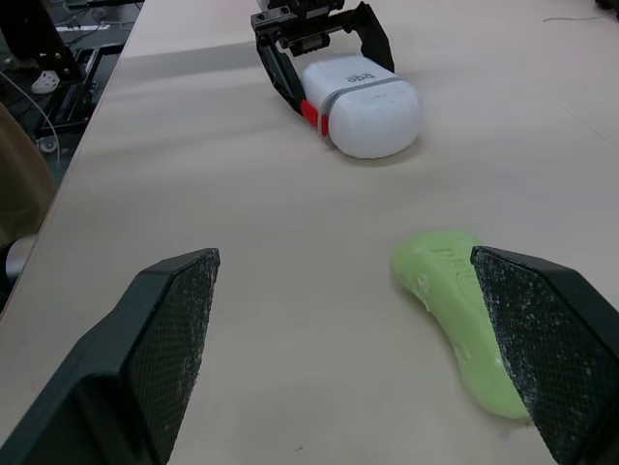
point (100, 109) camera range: 33.1cm
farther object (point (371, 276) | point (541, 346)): point (371, 276)
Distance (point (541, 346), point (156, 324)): 7.3cm
